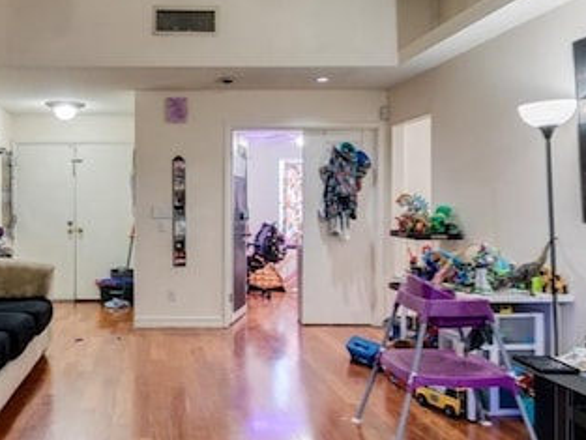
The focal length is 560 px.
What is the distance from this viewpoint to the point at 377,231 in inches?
232

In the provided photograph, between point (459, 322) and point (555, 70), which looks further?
point (555, 70)

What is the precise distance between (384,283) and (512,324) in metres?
2.21

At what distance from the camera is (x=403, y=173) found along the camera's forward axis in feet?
19.7

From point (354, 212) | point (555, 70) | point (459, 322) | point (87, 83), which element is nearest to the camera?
point (459, 322)

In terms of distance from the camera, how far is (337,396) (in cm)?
382

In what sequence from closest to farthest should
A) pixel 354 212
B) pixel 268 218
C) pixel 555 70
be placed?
pixel 555 70, pixel 354 212, pixel 268 218

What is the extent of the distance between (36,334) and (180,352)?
1.29 m

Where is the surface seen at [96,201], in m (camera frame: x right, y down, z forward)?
(-2.43, -0.23, 6.59)

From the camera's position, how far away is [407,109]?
18.0ft

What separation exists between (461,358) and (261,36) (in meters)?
2.75

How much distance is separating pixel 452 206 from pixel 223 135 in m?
2.11

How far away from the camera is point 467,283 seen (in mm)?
3822

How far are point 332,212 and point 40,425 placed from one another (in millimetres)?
3506

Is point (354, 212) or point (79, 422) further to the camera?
point (354, 212)

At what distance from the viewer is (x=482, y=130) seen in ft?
14.4

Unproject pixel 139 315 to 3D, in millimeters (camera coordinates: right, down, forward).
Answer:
(-1500, 929, 5301)

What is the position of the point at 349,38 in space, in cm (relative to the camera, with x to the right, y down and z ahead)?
(41, -146, 464)

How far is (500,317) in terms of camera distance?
3.66 m

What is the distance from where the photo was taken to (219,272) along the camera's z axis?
217 inches

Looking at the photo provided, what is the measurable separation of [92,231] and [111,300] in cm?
96

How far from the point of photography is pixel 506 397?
148 inches

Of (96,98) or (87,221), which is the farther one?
(87,221)
